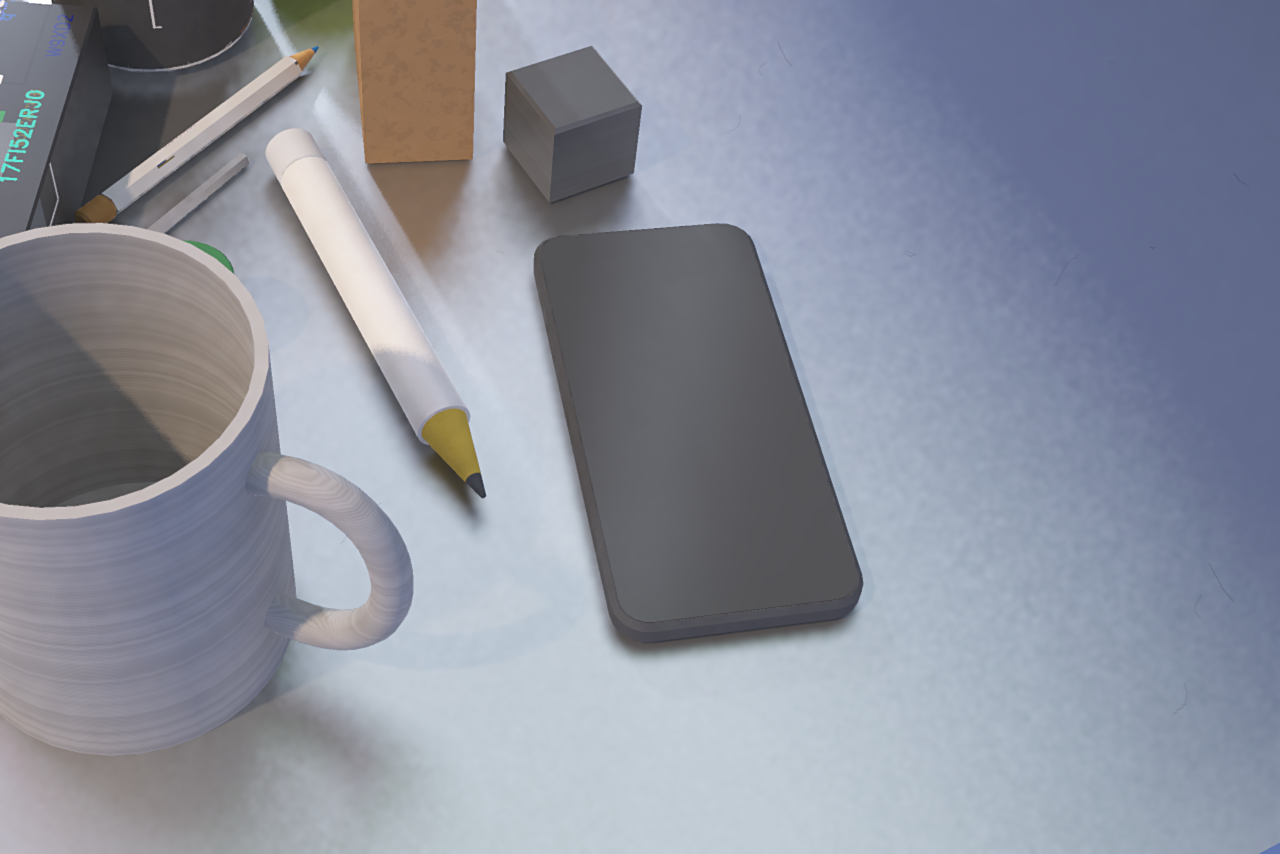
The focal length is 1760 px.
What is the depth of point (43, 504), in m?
0.47
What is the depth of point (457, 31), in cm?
53.2
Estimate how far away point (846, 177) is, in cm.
58.6
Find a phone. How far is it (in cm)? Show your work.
Position in the image: (691, 435)
Edges: (574, 454), (805, 403)
Size in the image = √((805 - 574)² + (454 - 403)²) = 237 px
Actual size ≈ 7.0 cm
Distance = focal length · actual size / size in the image = 1760 · 7.0 / 237 = 52.0 cm
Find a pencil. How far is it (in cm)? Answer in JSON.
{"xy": [193, 140], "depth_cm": 55.8}
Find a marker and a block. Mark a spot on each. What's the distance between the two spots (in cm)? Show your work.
Marker: at (376, 303), depth ≈ 51.2 cm
Block: at (571, 123), depth ≈ 54.3 cm
Difference across the image ≈ 8.0 cm
Depth difference = 54.3 - 51.2 = 3.1 cm
Straight-line distance = √(difference across the image² + depth difference²) = √(8.0² + 3.1²) = 8.6 cm
